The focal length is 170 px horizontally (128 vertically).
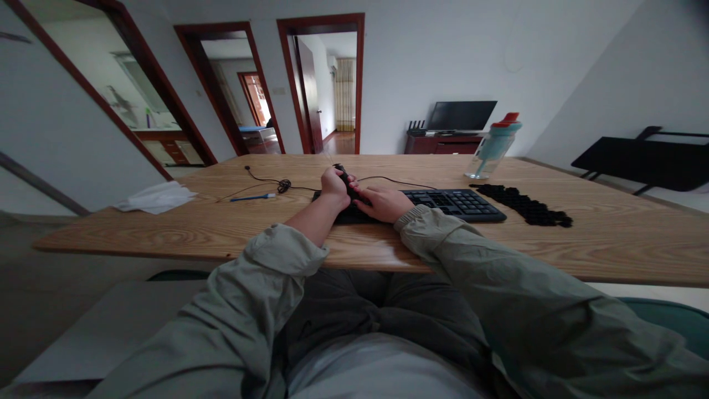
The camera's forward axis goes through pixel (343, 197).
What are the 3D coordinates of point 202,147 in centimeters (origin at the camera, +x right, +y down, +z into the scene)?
(-186.1, -87.3, 225.7)

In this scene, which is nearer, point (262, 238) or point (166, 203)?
point (262, 238)

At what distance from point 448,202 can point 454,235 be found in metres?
0.186

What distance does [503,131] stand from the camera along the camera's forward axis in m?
0.468

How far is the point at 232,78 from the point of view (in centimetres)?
458.4

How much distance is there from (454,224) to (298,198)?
369 mm

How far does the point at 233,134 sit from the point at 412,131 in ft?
8.371

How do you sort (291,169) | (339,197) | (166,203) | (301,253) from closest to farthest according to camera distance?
(301,253), (339,197), (166,203), (291,169)

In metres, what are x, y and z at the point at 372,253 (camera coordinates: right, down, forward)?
(0.050, 0.127, 0.294)

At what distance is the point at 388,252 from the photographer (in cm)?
29.3

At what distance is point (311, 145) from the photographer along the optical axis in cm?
282.7

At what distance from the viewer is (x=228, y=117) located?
2397mm

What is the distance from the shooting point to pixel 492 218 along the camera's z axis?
1.198 ft

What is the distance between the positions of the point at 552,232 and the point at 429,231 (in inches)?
11.32

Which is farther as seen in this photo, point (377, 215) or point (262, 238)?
point (377, 215)

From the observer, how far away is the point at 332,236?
1.092ft

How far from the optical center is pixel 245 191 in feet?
1.659

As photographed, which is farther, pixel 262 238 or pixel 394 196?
pixel 394 196

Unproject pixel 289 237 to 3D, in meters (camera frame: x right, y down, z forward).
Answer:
(-0.073, 0.072, 0.234)

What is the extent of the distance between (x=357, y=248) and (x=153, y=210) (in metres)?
0.523

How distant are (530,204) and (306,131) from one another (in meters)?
2.766

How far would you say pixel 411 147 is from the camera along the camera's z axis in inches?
87.94

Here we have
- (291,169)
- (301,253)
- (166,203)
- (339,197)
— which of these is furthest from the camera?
(291,169)
